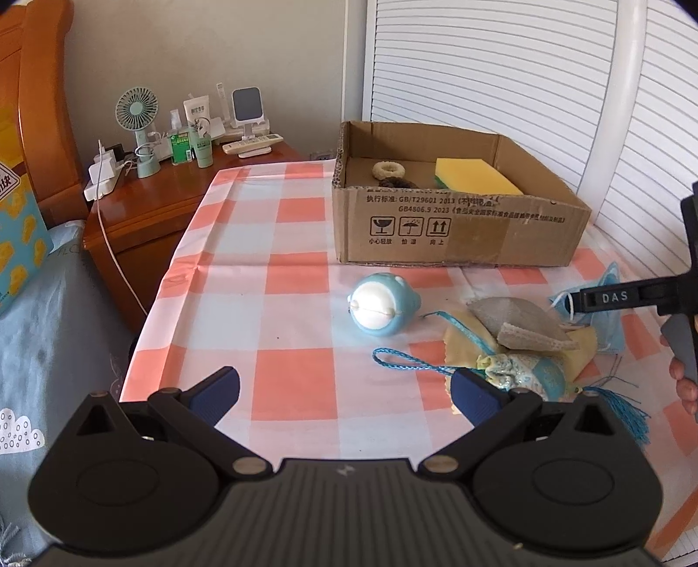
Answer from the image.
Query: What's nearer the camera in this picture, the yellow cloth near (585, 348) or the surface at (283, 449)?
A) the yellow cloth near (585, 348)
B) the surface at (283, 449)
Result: B
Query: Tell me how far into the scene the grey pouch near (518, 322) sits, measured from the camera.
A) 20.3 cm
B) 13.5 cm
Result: A
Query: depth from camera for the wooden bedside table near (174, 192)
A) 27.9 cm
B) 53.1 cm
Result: B
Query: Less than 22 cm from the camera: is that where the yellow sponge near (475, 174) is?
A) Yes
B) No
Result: B
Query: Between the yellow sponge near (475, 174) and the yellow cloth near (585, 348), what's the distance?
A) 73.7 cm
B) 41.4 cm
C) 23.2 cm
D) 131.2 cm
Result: C
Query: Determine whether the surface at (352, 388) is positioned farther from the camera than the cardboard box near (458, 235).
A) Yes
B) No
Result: B
